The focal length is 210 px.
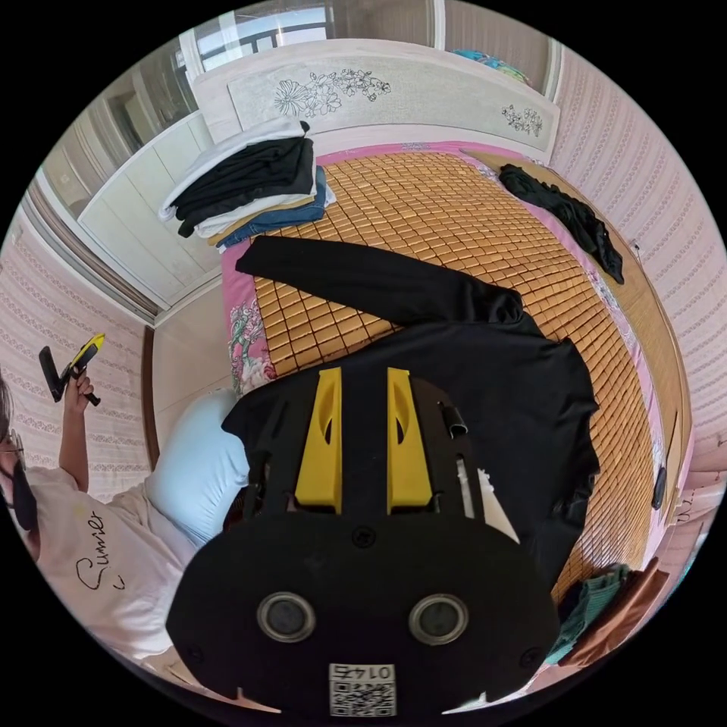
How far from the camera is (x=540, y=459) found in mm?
246

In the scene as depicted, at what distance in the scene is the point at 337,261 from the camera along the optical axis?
39.5 centimetres

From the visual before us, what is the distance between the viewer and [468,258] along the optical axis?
0.415m

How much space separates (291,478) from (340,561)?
0.105 ft

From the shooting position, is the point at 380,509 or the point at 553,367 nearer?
the point at 380,509

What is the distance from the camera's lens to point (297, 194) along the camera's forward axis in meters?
0.366

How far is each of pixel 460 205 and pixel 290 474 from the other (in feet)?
2.374

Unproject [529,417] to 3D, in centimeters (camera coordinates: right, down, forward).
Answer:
(26.2, 8.3, 26.9)

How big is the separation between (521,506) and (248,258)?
70.2 centimetres

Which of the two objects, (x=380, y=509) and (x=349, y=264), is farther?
(x=349, y=264)

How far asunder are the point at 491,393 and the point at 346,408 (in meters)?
0.215

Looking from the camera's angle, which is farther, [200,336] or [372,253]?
[200,336]

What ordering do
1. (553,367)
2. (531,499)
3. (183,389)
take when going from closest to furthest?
(531,499), (553,367), (183,389)

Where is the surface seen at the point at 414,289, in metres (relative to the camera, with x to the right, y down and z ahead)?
(0.093, -0.135, 0.373)

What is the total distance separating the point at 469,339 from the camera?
0.320 meters

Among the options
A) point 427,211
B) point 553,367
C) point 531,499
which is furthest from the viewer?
point 427,211

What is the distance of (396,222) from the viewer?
1.488 ft

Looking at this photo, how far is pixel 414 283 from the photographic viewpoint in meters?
0.378

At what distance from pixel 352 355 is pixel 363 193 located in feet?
1.603

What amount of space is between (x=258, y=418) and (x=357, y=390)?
15.8cm

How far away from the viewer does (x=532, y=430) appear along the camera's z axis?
0.858ft

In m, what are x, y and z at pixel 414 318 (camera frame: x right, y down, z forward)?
(0.087, -0.077, 0.356)

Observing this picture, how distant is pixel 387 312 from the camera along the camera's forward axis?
36.4 cm
